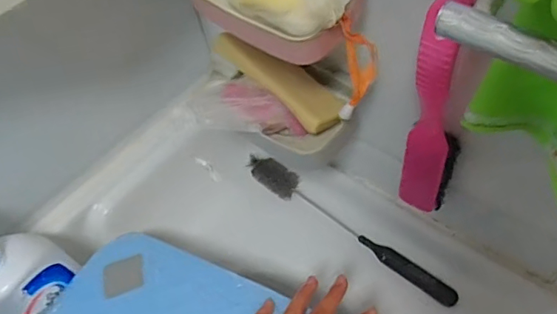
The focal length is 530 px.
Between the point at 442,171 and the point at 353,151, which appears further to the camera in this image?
the point at 353,151

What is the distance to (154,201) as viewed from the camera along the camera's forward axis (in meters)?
0.614

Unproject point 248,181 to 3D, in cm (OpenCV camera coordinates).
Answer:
(-3.5, 3.0, 63.9)

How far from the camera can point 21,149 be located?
20.22 inches

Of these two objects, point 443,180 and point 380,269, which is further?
point 380,269

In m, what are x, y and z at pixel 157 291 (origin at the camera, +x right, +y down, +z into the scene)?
(-0.109, 0.123, 0.490)

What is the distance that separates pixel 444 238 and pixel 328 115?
0.207 metres

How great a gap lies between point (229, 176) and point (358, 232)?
16.8cm

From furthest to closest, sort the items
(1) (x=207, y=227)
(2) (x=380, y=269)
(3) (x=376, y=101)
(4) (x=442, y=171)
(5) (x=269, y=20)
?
(1) (x=207, y=227) → (2) (x=380, y=269) → (3) (x=376, y=101) → (4) (x=442, y=171) → (5) (x=269, y=20)

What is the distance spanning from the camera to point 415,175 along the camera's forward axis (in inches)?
18.70

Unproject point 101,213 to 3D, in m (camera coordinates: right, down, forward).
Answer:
(-0.189, 0.062, 0.587)

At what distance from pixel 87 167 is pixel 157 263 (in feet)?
0.452

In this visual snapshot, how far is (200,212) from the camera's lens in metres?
0.629

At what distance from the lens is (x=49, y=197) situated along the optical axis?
0.552 metres

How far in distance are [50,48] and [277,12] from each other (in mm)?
257

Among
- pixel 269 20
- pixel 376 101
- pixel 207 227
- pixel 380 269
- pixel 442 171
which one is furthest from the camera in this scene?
pixel 207 227

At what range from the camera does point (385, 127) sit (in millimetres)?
530

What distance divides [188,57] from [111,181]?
0.523 ft

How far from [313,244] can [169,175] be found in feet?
0.602

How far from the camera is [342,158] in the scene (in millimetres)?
607

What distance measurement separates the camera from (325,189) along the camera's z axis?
622mm

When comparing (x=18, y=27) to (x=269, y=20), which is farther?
(x=18, y=27)

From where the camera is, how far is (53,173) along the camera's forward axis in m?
0.546
